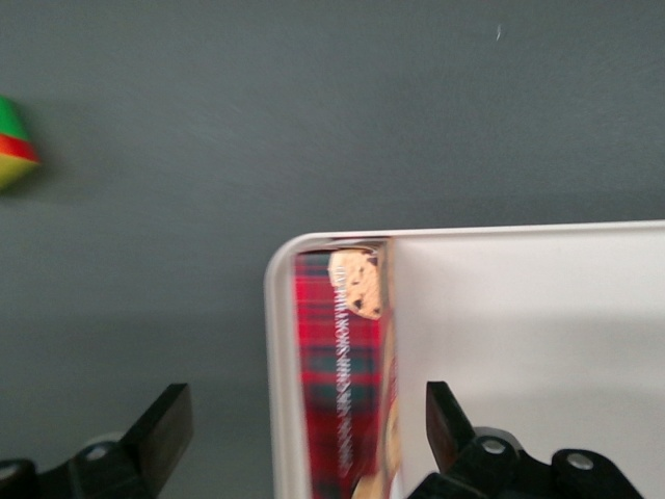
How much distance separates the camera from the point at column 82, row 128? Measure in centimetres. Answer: 26.8 centimetres
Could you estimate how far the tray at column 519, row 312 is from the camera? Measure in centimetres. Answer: 23.8 centimetres
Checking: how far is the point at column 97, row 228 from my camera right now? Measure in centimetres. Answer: 27.1 centimetres
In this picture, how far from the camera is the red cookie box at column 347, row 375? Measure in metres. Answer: 0.168 metres
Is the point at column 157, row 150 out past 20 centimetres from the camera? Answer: yep
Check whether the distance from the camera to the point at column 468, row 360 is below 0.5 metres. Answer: yep
